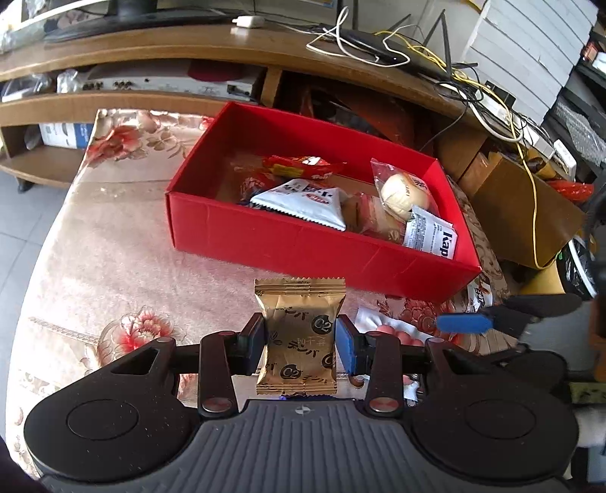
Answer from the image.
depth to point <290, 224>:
203 mm
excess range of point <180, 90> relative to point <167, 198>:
155 mm
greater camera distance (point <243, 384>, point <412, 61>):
point <412, 61>
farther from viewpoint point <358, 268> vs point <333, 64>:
point <333, 64>
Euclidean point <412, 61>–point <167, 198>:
494 mm
